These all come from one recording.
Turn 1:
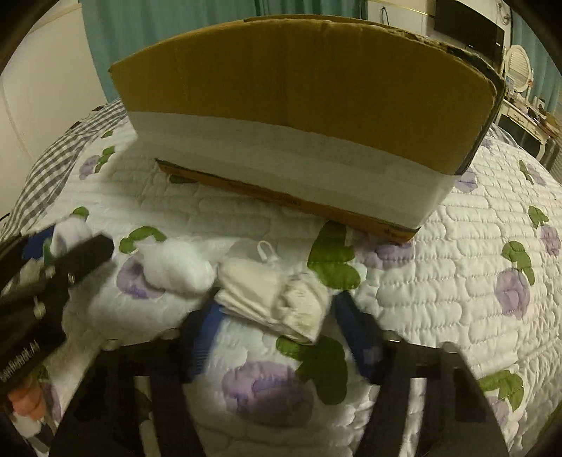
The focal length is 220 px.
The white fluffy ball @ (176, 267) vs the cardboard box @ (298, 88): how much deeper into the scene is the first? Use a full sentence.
The additional distance from the camera to the white fluffy ball @ (176, 267), beyond the cardboard box @ (298, 88), is 42 millimetres.
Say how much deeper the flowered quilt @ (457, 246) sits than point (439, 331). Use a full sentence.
How much farther the flowered quilt @ (457, 246) is than point (439, 331) from the camera: 23 millimetres.
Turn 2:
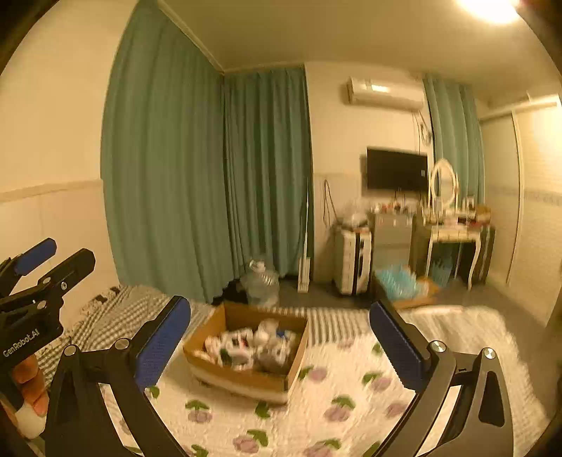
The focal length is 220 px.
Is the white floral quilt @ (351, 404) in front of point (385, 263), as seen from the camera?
yes
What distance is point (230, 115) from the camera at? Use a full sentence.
Point (230, 115) is at a depth of 2016 millimetres.
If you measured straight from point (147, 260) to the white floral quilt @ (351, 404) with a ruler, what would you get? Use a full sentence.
The distance separating point (147, 260) and the white floral quilt @ (351, 404) is roughly 1171 millimetres.
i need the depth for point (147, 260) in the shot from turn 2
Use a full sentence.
Point (147, 260) in the shot from turn 2 is at a depth of 1052 millimetres.
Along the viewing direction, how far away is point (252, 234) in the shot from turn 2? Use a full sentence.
The distance between the lens and point (252, 234) in the shot from turn 2 is 2303 millimetres.
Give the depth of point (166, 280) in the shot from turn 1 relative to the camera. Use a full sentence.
The distance from the camera to point (166, 280) in the shot from turn 1 comes out to 108 millimetres.
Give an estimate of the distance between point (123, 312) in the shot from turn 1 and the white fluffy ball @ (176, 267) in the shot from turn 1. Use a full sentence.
The direct distance between point (123, 312) in the shot from turn 1 and the white fluffy ball @ (176, 267) in the shot from turn 1 works out to 60 millimetres.
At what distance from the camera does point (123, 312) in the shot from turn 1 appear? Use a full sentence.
Relative to the camera, point (123, 312) in the shot from turn 1 sits at a depth of 110 millimetres.
